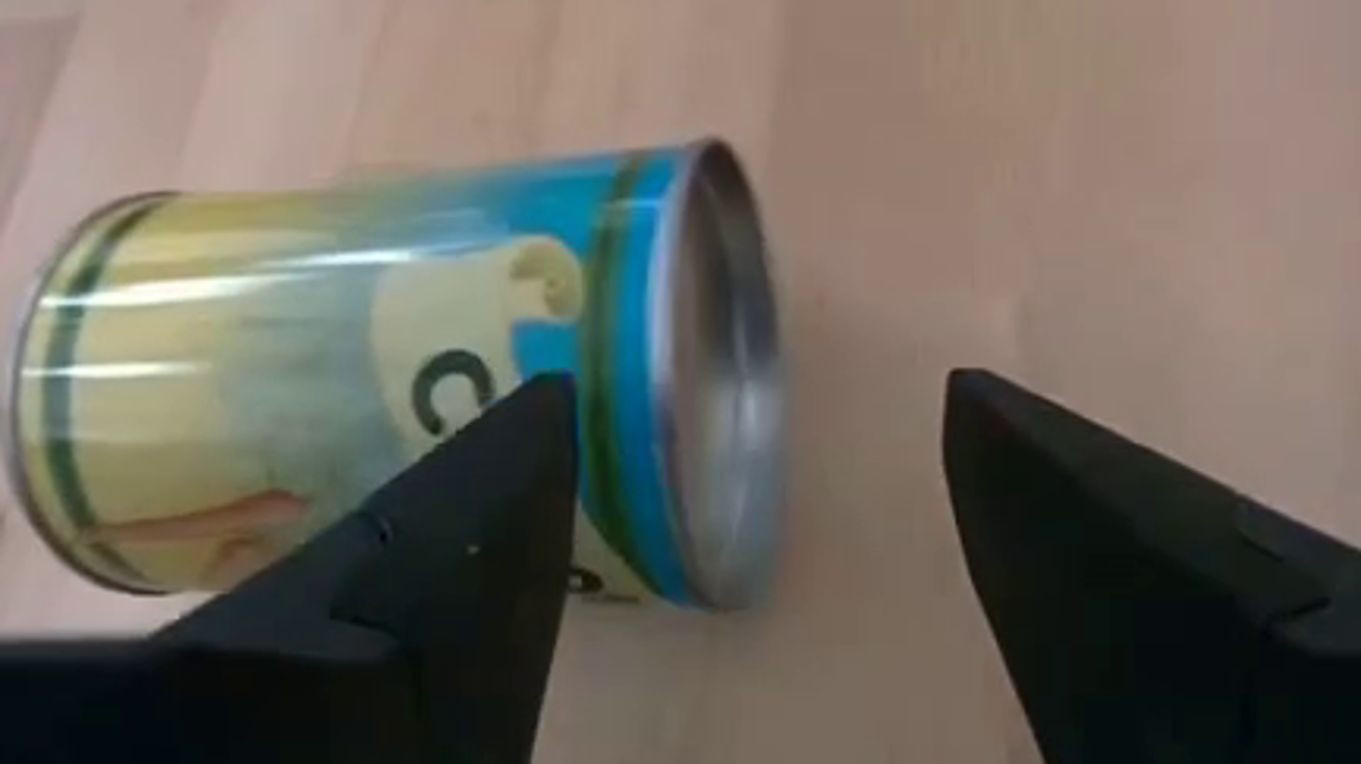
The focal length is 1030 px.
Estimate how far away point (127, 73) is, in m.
0.255
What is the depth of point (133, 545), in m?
0.144
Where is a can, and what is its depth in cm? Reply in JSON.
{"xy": [275, 337], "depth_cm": 13.6}
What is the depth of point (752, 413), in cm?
16.8
